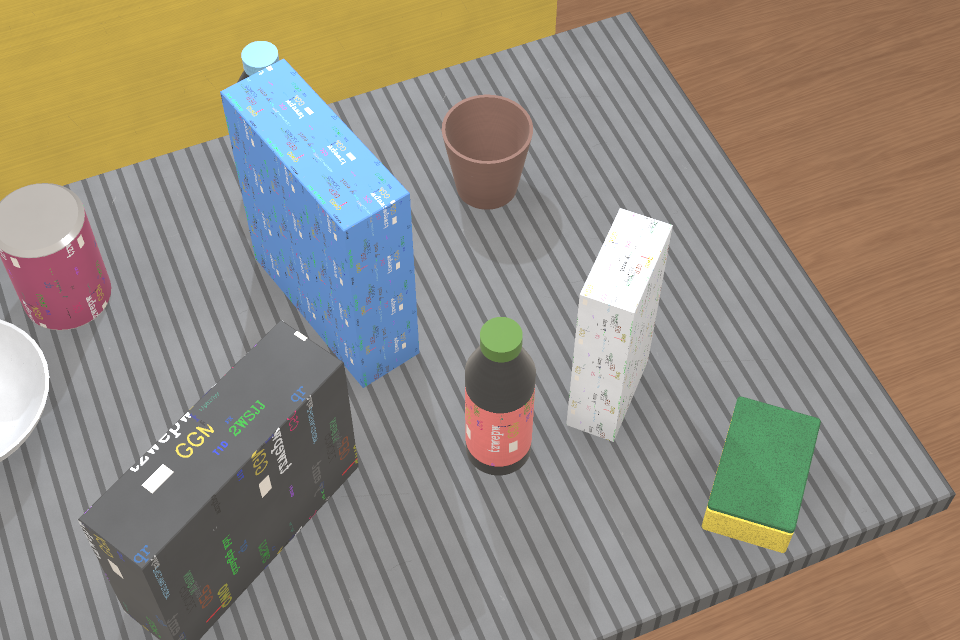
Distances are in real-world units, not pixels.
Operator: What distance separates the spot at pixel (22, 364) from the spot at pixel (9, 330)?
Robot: 0.1 feet
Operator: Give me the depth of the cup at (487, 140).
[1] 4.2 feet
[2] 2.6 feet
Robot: 1
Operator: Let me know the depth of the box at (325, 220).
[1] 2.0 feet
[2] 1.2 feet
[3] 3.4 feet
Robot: 3
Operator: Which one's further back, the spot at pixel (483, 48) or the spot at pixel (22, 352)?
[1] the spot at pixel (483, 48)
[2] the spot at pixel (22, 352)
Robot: 1
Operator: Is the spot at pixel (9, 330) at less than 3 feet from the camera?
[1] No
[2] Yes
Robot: 1
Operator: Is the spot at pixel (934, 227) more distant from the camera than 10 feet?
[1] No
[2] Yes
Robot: 1
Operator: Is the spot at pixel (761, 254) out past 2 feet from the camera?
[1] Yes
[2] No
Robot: 1
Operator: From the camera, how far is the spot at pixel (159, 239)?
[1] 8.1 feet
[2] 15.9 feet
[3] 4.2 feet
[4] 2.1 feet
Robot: 3
